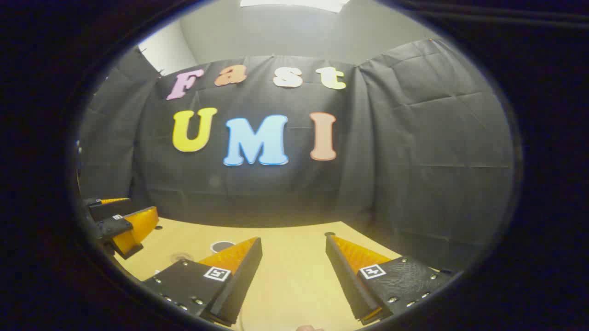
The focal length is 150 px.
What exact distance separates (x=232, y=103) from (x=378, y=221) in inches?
45.48

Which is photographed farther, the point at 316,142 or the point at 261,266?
the point at 316,142

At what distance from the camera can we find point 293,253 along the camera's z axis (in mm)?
453

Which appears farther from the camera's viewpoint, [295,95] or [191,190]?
[295,95]

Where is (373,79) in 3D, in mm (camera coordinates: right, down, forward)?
(511, -666, 689)

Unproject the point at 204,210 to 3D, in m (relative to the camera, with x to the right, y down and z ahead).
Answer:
(-0.531, 0.275, 0.713)

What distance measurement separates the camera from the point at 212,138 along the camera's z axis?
2.409 feet

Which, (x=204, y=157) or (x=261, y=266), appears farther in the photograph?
(x=204, y=157)

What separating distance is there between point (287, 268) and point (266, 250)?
0.135m

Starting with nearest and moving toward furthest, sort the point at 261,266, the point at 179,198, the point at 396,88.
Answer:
the point at 261,266
the point at 396,88
the point at 179,198

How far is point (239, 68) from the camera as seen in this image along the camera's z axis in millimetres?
770

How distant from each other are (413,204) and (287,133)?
77.1cm

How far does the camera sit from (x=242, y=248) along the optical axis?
0.111m

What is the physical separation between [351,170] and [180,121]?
1137mm

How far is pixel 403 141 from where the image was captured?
570mm

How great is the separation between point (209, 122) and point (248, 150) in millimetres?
333

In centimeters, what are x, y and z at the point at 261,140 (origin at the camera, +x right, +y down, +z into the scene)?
(-18.3, -17.4, 76.8)

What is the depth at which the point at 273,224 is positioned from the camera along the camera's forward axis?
76.5 centimetres

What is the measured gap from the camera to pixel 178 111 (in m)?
0.695

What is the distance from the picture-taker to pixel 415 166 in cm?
51.3

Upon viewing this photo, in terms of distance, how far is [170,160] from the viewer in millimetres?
685

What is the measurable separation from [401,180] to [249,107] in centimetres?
93.7

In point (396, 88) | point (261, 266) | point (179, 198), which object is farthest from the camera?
point (179, 198)
